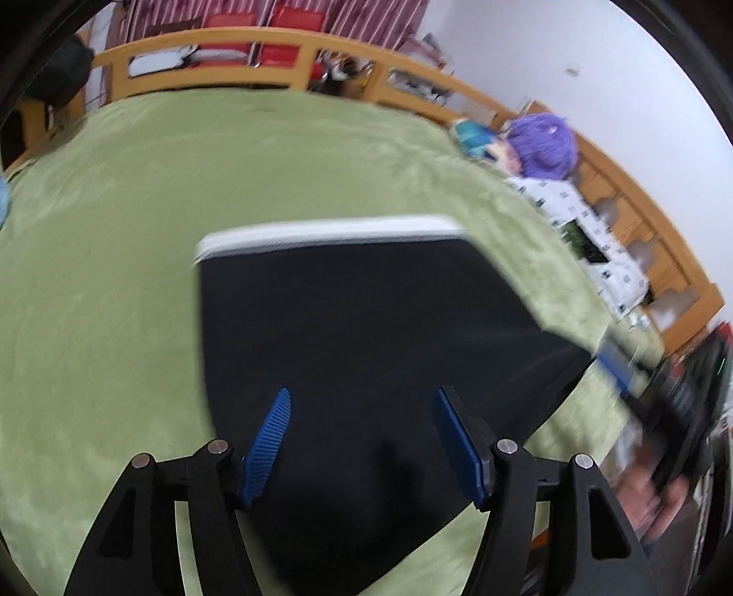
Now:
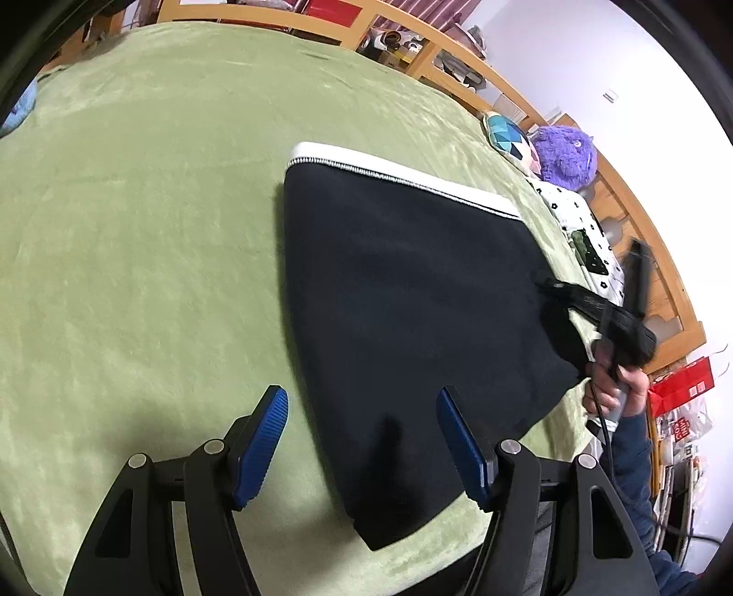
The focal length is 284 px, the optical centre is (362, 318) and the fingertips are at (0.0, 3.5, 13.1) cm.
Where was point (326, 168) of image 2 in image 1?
[230, 257]
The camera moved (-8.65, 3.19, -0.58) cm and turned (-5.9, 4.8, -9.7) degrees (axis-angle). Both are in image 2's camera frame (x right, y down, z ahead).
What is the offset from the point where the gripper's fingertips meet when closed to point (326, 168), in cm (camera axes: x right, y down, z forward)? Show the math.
Match in image 1: (230, 257)
Lens distortion: noticeable, but triangulation still works here
Corrected for the turn = (230, 257) rotated by (5.9, -4.8, 9.7) degrees = (211, 197)
Disparity in x = 211 - 326 = -115 px
Pixels from centre = 211 - 362 = -151 px
Depth = (focal length * move right - pixels from centre * move ahead) / disparity = (284 * (-8.65) - (-151) * (-0.58)) / (-115) = (-2456.6 - 87.58) / (-115) = -2544.18 / (-115) = 22.1 cm
Right of the camera ≈ -3.1 cm
Down from the camera ≈ -13.1 cm
Offset = (right, down, depth) - fingertips = (-3.1, -13.1, 22.1) - (0.0, 3.5, 13.1) = (-3.1, -16.6, 9.0) cm
Would the fingertips close on that exact spot? no
